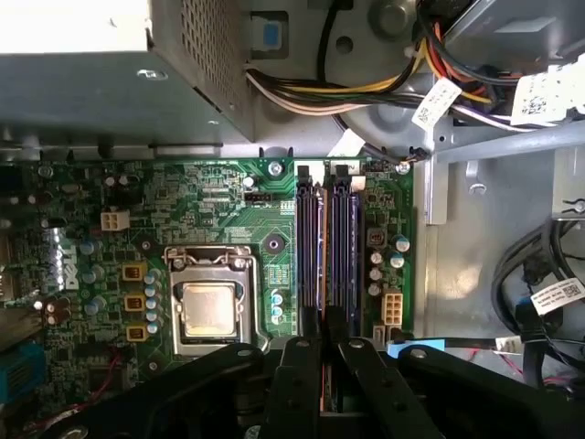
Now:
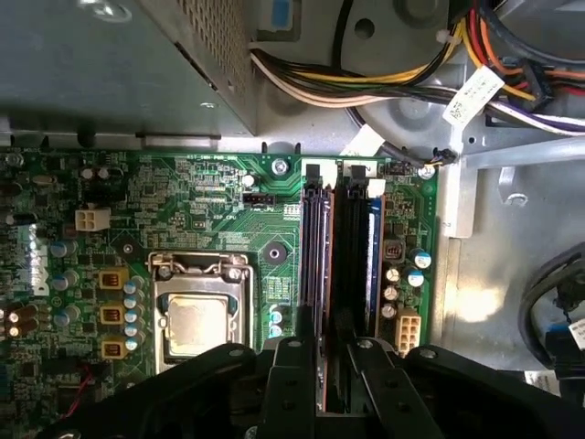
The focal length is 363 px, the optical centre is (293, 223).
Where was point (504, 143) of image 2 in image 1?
[469, 140]
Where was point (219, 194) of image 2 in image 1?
[224, 194]
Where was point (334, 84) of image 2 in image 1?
[320, 95]
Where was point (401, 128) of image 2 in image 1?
[380, 130]
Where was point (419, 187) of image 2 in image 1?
[397, 182]
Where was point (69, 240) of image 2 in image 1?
[94, 240]
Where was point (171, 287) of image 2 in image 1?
[185, 277]
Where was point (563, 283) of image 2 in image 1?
[528, 260]
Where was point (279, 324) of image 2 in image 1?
[280, 305]
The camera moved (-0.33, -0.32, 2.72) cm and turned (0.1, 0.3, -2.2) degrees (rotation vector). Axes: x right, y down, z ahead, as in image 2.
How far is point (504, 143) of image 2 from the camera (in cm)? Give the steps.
In image 1: (469, 140)
Lens distortion: small
Without the rotation = (469, 140) rotated by (-0.1, -0.3, 2.2) degrees = (470, 148)
Shift in x = 470 - 504 = -34 px
Pixels from centre = 470 - 293 = 177 px
Depth = (focal length * move right - pixels from centre * move ahead) / shift = (363 * (-0.33) - 177 * 2.72) / (-34) = (-119.79 - 481.44) / (-34) = -601.23 / (-34) = 17.7 cm
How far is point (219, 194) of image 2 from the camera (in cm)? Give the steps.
In image 1: (224, 194)
Lens distortion: small
Without the rotation = (224, 194) rotated by (-0.1, -0.3, 2.2) degrees = (223, 192)
Shift in x = 223 - 219 = 4 px, too small to triangulate
Depth ≈ 18.0 cm
